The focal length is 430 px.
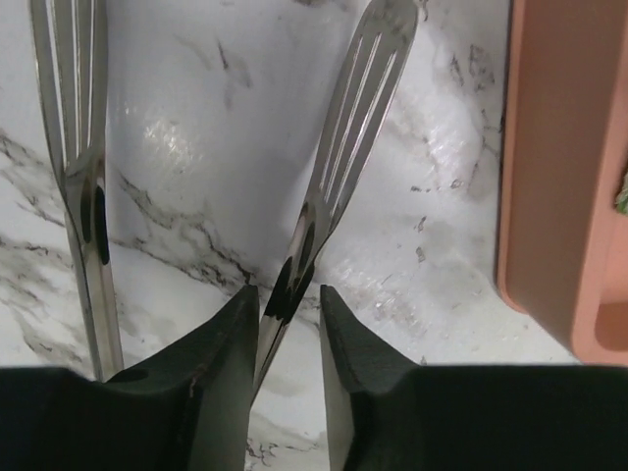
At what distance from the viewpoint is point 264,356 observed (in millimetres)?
165

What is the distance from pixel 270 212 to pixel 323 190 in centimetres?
1.9

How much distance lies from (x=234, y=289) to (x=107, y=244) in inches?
1.79

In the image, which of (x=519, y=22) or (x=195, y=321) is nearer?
(x=519, y=22)

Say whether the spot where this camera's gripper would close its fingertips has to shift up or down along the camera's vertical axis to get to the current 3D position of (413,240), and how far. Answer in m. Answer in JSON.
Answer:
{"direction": "up", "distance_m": 0.019}

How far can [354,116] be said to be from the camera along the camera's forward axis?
0.427 feet

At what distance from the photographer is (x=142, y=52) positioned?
4.60 inches

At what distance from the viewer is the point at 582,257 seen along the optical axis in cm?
11.6

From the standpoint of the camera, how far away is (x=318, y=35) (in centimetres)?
11.9

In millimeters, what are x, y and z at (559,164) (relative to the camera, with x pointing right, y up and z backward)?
(67, 19, -117)

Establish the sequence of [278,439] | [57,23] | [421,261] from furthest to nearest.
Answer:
1. [278,439]
2. [421,261]
3. [57,23]

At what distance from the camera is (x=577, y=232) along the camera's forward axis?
0.380ft

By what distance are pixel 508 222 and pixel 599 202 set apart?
0.136 ft

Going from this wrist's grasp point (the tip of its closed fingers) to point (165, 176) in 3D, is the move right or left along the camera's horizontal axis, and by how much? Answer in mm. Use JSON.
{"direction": "left", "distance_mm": 38}

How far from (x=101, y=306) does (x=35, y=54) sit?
8.1 centimetres

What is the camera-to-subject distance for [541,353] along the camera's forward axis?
18.6 centimetres

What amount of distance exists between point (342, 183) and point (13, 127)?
0.100 meters

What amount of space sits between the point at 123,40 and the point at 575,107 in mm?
120

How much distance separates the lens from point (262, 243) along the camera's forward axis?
14.8 cm

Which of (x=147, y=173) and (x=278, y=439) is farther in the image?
(x=278, y=439)

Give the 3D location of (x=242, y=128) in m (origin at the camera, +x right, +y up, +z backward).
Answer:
(-0.022, 0.033, -0.129)

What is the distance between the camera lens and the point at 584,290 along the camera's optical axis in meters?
0.120

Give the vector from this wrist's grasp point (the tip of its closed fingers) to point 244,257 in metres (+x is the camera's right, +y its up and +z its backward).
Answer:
(-0.015, 0.013, -0.001)

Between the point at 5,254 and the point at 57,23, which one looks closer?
the point at 57,23

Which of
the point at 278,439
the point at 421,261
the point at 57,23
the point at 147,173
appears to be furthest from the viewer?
the point at 278,439

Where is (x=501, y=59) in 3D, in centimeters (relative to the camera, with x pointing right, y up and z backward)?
(5.6, 5.3, -12.7)

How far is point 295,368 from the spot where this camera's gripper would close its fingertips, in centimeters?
4.4
